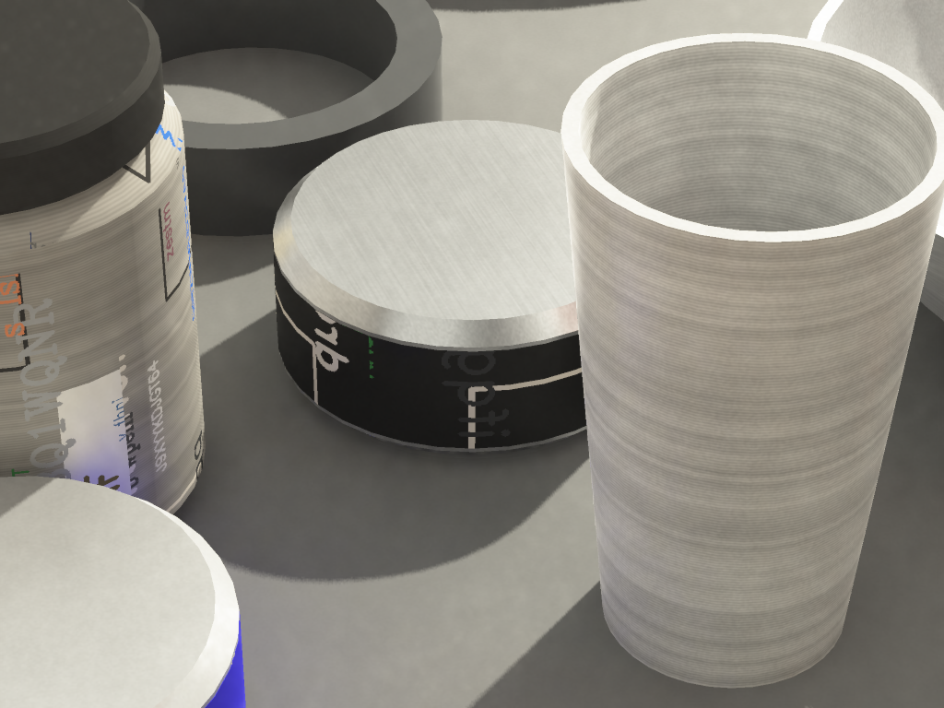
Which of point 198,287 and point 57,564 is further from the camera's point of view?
point 198,287

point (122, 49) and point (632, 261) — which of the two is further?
point (122, 49)

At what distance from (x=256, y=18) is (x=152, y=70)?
0.203m

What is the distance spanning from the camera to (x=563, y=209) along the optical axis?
60.7 cm

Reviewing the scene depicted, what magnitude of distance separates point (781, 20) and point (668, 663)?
0.836 feet

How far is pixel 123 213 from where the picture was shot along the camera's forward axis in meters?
0.520

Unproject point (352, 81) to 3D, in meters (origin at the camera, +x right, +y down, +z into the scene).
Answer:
(-0.030, -0.069, 0.717)

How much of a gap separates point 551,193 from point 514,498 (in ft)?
0.233

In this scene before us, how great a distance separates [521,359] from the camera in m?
0.577

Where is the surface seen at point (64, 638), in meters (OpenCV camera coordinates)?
(-0.072, 0.050, 0.497)

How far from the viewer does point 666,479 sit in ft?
1.662

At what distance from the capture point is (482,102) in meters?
0.709

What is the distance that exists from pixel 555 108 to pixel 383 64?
45 mm

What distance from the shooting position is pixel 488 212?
60.6cm

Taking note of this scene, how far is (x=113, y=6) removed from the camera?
541 mm

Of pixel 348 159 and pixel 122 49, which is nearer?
pixel 122 49

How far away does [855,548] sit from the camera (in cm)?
53.0
